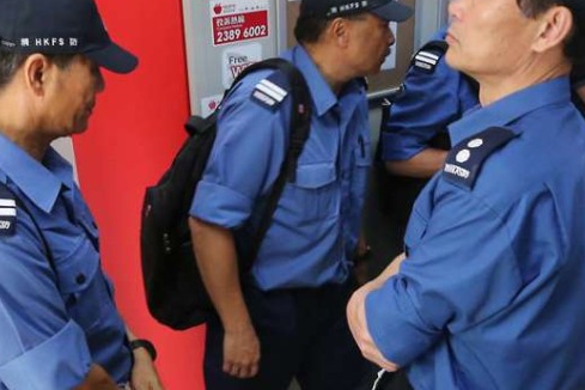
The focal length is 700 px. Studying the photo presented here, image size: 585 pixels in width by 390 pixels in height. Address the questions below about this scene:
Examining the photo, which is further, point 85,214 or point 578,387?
point 85,214

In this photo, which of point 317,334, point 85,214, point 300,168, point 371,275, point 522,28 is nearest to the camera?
point 522,28

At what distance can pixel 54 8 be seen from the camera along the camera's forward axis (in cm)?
125

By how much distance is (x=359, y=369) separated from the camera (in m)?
2.23

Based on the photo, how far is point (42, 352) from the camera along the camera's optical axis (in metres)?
1.17

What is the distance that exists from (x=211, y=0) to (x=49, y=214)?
2.75 ft

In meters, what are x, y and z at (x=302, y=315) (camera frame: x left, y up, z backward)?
(-0.03, -0.33, -1.96)

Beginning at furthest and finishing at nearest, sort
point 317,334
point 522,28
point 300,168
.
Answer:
point 317,334 → point 300,168 → point 522,28

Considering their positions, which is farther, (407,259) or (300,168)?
(300,168)

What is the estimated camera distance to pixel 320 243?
6.16 ft

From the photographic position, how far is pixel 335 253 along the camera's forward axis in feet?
6.35

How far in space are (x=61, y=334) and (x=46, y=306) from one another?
5 centimetres

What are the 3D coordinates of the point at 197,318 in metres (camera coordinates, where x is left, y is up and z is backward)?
(0.25, -0.33, -1.94)

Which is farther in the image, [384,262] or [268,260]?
[384,262]

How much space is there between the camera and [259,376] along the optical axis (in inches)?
77.4

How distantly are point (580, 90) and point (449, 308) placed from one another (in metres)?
1.45

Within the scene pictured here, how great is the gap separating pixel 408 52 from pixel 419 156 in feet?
1.64

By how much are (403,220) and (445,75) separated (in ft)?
1.85

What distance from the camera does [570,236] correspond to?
1137mm

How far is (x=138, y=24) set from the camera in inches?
85.1

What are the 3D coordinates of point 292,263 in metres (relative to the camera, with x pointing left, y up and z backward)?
(0.00, -0.18, -1.86)

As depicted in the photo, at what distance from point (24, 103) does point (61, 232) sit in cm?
25

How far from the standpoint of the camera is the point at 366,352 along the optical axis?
134 cm
